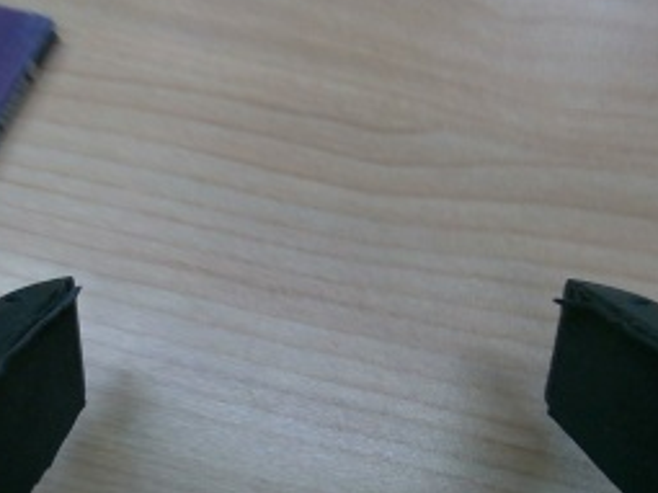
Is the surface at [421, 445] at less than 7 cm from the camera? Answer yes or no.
no
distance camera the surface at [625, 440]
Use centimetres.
approx. 7.8 cm
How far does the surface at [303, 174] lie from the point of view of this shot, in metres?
approx. 0.134 m
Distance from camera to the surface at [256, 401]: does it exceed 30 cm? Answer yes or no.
no
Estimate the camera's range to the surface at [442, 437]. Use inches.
approx. 4.2 in
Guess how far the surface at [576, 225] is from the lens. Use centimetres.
approx. 13.4 cm
